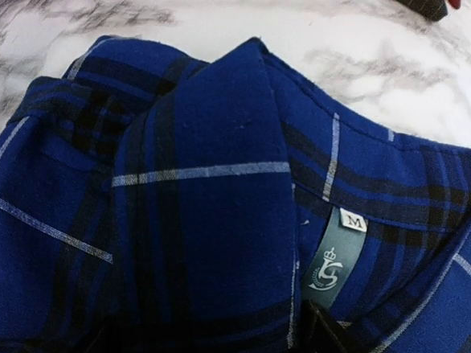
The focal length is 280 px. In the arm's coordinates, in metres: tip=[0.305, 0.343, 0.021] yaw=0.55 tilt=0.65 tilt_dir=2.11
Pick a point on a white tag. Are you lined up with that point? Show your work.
White tag: at (350, 220)
Going straight down, the gripper lands at: (210, 331)
Offset right in the image ≈ 0.050 m
Offset up in the image ≈ 0.039 m
Image right, in the arm's axes = (cos(yaw), sin(yaw)) = (cos(0.55), sin(0.55)) = (0.853, 0.523)
Image up, in the arm's axes = (-sin(yaw), cos(yaw)) = (-0.523, 0.853)
Move = offset right × image right + offset up × image up = 0.050 × (0.853, 0.523) + 0.039 × (-0.523, 0.853) = (0.022, 0.059) m
Target = tip + move = (0.305, 0.343) + (0.022, 0.059) = (0.327, 0.402) m
Distance to move = √(0.022² + 0.059²) = 0.063 m
Lined up (within 0.02 m)? 0.063 ≥ 0.02, so no
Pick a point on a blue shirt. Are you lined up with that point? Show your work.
Blue shirt: at (157, 189)
Going straight down, the gripper lands at: (210, 331)
Offset right in the image ≈ -0.014 m
Offset up in the image ≈ 0.047 m
Image right, in the arm's axes = (cos(yaw), sin(yaw)) = (cos(0.55), sin(0.55)) = (0.853, 0.523)
Image up, in the arm's axes = (-sin(yaw), cos(yaw)) = (-0.523, 0.853)
Move = offset right × image right + offset up × image up = -0.014 × (0.853, 0.523) + 0.047 × (-0.523, 0.853) = (-0.037, 0.033) m
Target = tip + move = (0.305, 0.343) + (-0.037, 0.033) = (0.268, 0.376) m
Distance to move = √((-0.037)² + 0.033²) = 0.050 m
Lined up (within 0.02 m)? 0.050 ≥ 0.02, so no
